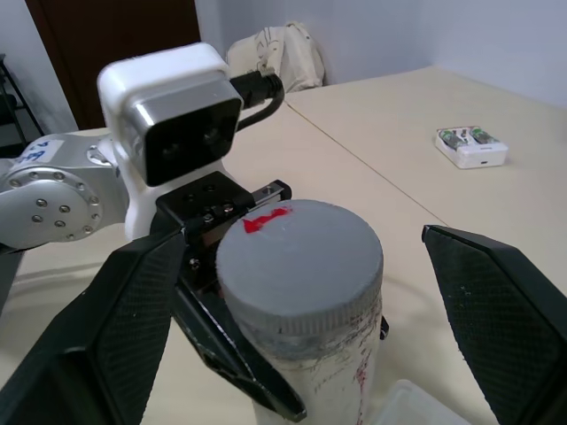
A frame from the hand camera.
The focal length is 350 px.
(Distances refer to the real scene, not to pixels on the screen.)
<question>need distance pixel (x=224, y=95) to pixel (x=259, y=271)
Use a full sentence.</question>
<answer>The Euclidean distance from pixel (x=224, y=95) to pixel (x=259, y=271) measures 6.8 cm.</answer>
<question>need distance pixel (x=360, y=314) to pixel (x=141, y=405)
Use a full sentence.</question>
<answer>The Euclidean distance from pixel (x=360, y=314) to pixel (x=141, y=405) measures 5.3 cm.</answer>
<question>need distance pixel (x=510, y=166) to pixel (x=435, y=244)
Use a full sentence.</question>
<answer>The Euclidean distance from pixel (x=510, y=166) to pixel (x=435, y=244) measures 43.6 cm.</answer>
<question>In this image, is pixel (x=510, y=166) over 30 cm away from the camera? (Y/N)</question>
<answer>Y.</answer>
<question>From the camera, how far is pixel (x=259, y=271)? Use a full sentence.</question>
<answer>Pixel (x=259, y=271) has a depth from the camera of 9.1 cm.</answer>
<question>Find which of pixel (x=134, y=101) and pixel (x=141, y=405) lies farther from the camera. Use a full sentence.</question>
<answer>As for pixel (x=134, y=101) and pixel (x=141, y=405), the farther away is pixel (x=134, y=101).</answer>
